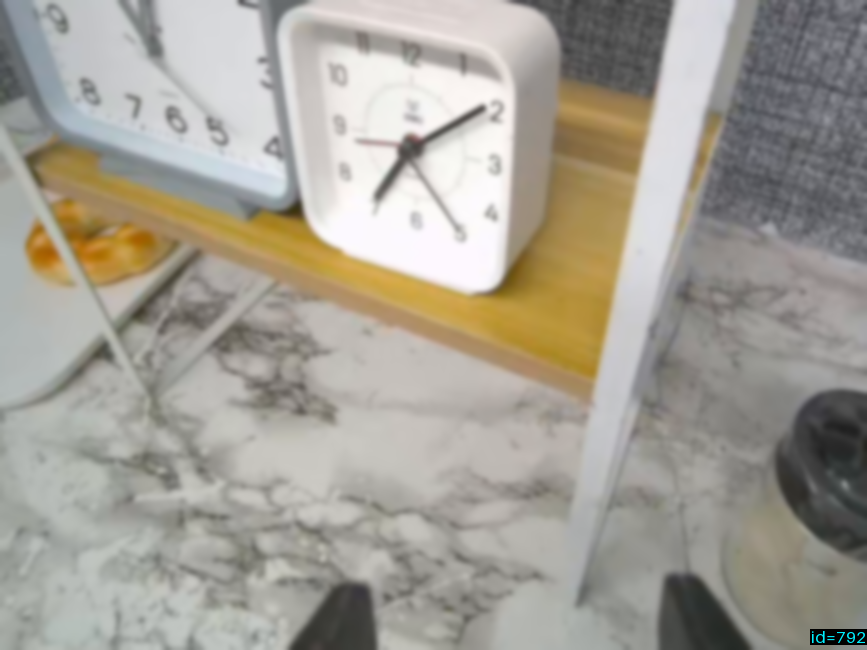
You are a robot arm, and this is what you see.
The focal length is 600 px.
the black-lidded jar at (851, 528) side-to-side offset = 12.7 cm to the right.
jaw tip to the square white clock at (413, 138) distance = 15.0 cm.
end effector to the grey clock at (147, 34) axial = 18.2 cm.
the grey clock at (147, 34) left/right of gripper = Left.
